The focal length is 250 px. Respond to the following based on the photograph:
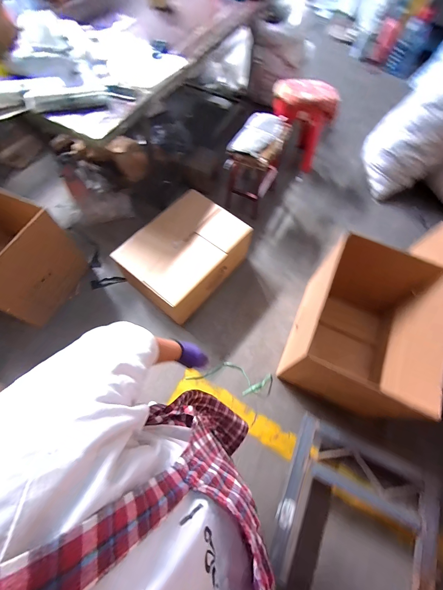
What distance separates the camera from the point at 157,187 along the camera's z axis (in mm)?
1981

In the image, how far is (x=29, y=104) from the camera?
1.14m

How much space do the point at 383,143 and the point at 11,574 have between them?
2709 millimetres

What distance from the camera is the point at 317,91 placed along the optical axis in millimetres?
1758

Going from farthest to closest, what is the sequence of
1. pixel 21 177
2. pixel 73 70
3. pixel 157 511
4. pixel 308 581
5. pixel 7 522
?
1. pixel 21 177
2. pixel 73 70
3. pixel 308 581
4. pixel 157 511
5. pixel 7 522

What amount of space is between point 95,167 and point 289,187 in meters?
1.48

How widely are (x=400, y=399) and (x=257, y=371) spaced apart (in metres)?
0.64

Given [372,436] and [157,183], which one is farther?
[157,183]

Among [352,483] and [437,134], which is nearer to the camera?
[352,483]

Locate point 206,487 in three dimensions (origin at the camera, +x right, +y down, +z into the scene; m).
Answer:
(-0.014, 0.179, 0.237)

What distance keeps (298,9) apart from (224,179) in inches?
57.72

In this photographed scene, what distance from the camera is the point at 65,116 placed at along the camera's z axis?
1.19 meters

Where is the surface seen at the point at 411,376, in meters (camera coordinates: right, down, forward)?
(0.792, 0.338, 1.059)

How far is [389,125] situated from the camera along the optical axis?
1.96 meters

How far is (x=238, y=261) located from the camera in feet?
5.16

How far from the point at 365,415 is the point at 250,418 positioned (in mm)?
543

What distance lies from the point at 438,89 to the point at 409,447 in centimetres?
218.8

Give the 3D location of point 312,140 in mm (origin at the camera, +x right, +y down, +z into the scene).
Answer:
(733, -1249, 2048)

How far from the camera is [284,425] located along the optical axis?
4.397ft

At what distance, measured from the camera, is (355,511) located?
1.14 meters

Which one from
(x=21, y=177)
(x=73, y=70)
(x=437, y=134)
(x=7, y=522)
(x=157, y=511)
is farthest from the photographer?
(x=21, y=177)

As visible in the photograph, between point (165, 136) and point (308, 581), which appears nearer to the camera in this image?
point (308, 581)

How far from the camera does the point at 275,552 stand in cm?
93.3
